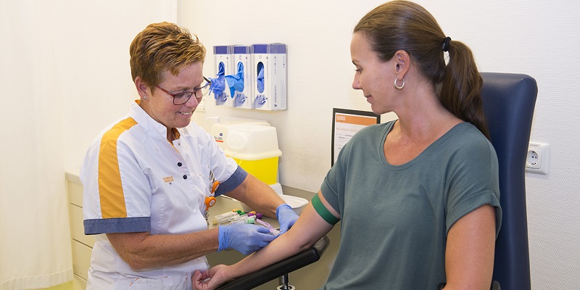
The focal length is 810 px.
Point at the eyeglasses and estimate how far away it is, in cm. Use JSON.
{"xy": [188, 94], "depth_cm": 186.1}
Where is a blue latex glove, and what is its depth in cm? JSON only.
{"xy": [243, 238], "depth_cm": 183.6}
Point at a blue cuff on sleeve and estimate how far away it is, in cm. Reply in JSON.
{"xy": [117, 225], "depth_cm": 176.5}
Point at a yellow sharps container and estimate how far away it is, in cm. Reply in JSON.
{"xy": [254, 150], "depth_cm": 238.2}
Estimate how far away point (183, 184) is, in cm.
189.7
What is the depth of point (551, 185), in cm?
189.6
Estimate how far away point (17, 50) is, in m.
2.39
